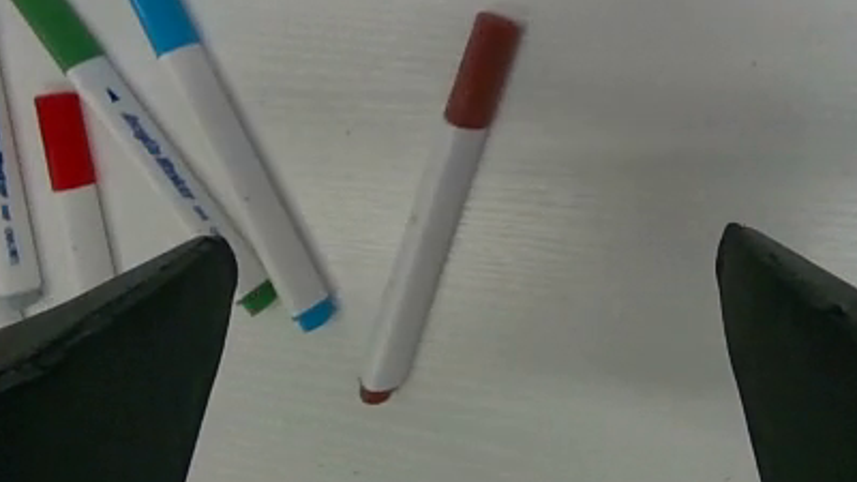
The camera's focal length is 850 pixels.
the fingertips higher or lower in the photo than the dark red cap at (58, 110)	lower
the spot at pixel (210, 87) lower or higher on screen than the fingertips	higher
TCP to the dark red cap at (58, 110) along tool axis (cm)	9
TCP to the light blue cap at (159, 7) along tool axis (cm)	11
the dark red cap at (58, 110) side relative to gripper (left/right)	left
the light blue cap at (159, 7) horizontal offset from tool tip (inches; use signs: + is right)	-4
